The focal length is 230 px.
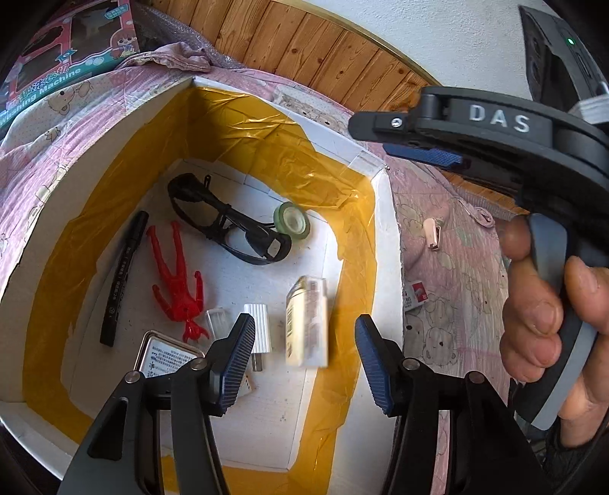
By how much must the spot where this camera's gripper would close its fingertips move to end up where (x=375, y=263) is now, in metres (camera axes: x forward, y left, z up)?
(0.048, -0.056, 0.031)

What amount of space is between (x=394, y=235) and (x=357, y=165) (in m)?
0.100

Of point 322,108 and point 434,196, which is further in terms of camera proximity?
point 434,196

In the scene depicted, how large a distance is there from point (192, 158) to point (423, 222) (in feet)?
1.446

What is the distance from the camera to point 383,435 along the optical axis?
0.098 meters

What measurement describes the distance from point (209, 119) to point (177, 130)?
0.036 meters

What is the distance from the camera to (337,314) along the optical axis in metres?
0.205

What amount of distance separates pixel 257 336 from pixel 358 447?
11.5cm

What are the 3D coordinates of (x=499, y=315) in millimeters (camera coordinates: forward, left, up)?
(478, -554, -162)

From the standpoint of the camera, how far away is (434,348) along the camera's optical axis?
1.002ft

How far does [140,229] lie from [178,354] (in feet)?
0.430

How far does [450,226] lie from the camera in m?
0.515

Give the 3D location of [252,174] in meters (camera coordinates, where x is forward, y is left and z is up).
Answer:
(0.263, 0.062, 0.101)

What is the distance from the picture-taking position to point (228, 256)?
0.229 metres

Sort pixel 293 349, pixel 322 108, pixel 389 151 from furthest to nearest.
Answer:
pixel 322 108
pixel 293 349
pixel 389 151

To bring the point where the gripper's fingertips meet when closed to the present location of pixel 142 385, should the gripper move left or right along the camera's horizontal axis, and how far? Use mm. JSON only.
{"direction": "left", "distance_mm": 56}

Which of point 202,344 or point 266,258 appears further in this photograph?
point 266,258

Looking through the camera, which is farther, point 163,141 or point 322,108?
point 322,108

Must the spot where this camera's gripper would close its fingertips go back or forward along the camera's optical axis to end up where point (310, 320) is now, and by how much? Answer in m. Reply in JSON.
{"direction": "forward", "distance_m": 0.054}

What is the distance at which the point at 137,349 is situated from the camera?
0.153 metres

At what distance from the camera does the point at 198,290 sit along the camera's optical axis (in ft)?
0.624

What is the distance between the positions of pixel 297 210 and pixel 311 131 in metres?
0.105

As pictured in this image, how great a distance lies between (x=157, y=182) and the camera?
0.697ft

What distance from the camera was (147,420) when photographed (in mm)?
49

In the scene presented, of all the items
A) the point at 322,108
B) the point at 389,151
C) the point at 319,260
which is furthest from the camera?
the point at 322,108

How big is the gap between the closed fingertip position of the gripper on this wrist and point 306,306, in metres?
0.058

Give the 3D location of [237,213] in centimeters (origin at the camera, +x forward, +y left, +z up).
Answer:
(22.8, 6.8, 4.5)
